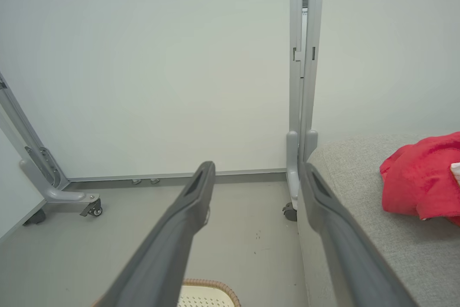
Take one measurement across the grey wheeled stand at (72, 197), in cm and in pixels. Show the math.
Physical size ≈ 28.6 cm
Endpoints: (25, 174), (101, 212)
Size in pixels = √((101 − 25)² + (212 − 174)²) = 85 px
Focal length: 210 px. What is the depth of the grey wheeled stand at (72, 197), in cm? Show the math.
Distance = focal length × physical size ÷ size in pixels = 210 × 28.6 ÷ 85 = 70.7 cm
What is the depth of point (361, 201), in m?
0.311
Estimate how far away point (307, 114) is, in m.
0.718
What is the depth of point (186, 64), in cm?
64.8
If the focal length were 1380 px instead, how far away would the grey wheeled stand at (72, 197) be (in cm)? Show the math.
Distance = focal length × physical size ÷ size in pixels = 1380 × 28.6 ÷ 85 = 464.3 cm
